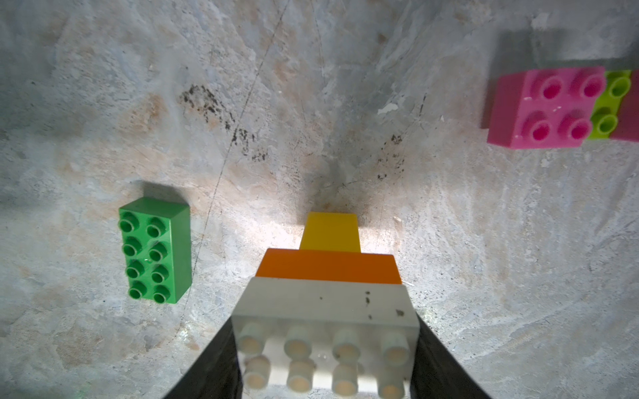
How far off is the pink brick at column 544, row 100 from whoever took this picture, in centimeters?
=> 9.7 centimeters.
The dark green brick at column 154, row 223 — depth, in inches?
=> 5.2 inches.
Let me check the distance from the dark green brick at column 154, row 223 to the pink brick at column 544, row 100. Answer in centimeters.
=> 20.6 centimeters.
